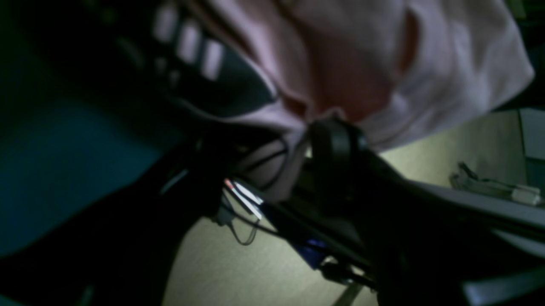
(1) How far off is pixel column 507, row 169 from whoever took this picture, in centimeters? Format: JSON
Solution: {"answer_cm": 178.2}
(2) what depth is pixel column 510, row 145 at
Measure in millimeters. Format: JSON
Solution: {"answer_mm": 1741}
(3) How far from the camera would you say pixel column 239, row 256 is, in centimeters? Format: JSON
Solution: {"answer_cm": 90.3}
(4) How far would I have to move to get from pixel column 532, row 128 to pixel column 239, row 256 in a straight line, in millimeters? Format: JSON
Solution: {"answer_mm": 2523}
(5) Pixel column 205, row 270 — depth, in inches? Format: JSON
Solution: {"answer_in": 33.7}
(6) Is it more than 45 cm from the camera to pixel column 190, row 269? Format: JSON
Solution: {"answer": true}
